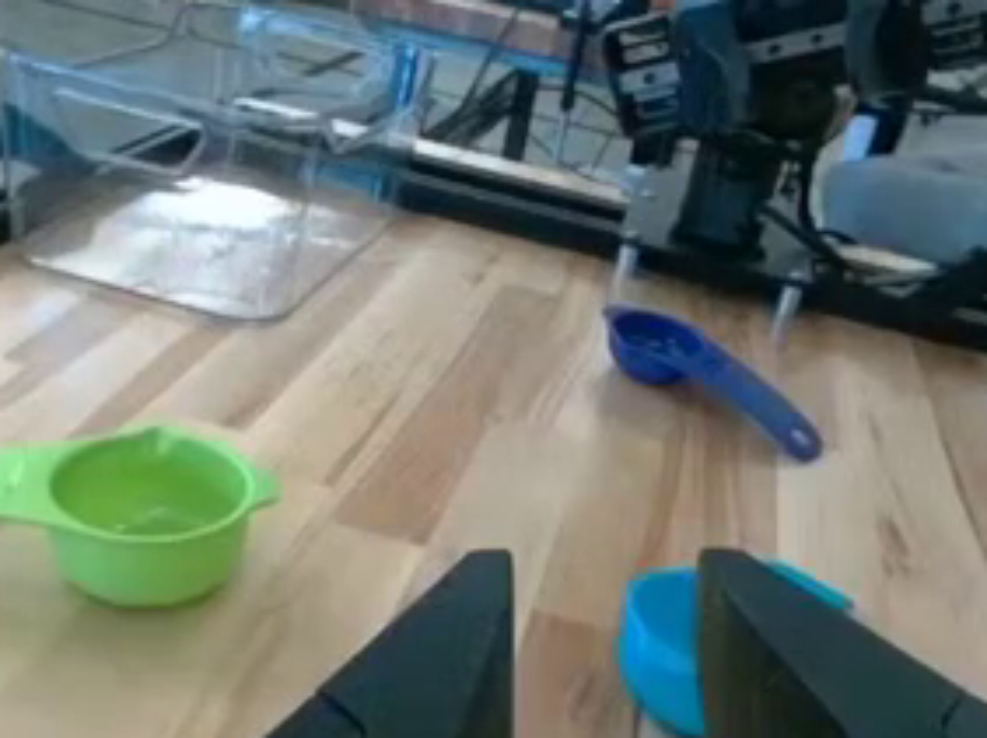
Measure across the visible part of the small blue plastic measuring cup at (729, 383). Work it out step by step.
True size ≈ 11.3 cm
Edges: (610, 327), (815, 425)
Size in pixels = √((815 - 610)² + (425 - 327)²) = 227 px
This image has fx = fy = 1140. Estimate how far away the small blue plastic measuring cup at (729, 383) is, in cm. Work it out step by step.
Depth = focal length × true size / size in pixels = 1140 × 11.3 / 227 = 56.7 cm
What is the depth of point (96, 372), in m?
0.485
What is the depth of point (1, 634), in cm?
33.6
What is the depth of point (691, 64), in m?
0.535
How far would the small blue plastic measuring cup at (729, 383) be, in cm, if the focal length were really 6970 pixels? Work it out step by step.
Depth = focal length × true size / size in pixels = 6970 × 11.3 / 227 = 347.0 cm
